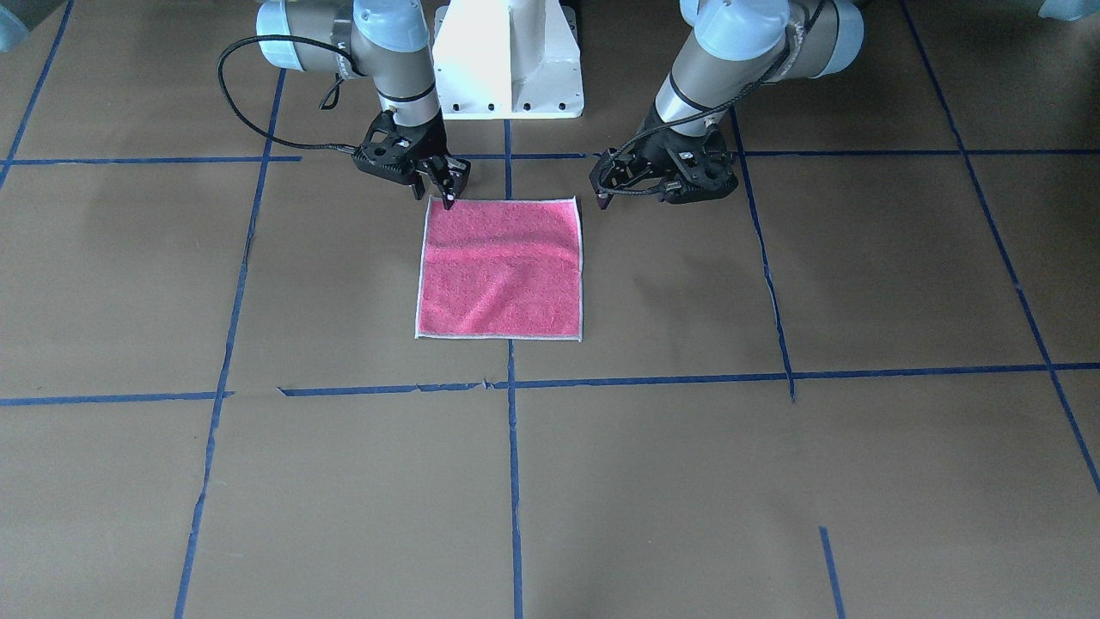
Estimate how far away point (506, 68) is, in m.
0.975
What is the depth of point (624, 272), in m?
0.918
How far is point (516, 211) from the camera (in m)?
0.951
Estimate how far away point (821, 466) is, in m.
0.809
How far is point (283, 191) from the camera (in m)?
0.955
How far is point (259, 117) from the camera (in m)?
1.010
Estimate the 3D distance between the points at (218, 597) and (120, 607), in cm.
11.2
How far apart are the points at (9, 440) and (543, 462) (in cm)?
70.2
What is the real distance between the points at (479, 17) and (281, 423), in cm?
67.5
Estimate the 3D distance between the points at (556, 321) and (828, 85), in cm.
70.7
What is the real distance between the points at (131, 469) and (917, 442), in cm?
105.7
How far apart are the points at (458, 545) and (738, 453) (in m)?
0.392
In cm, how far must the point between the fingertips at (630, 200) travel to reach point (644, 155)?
12.6
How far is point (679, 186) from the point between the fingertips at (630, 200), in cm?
18.2
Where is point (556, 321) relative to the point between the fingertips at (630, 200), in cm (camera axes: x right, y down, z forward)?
-10.2, 16.9, 5.5
